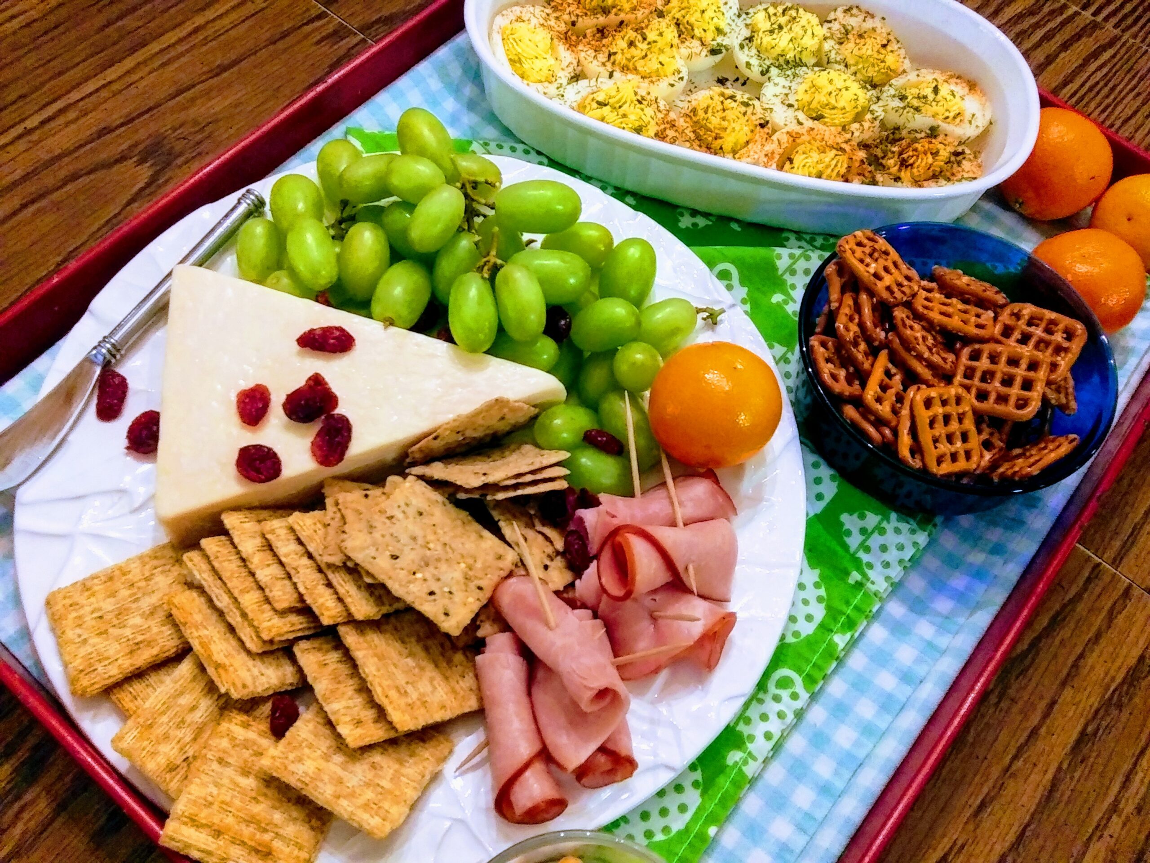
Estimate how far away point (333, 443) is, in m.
0.35
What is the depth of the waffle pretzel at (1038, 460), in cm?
37.9
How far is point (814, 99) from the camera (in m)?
0.49
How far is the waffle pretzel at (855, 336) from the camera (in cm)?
39.8
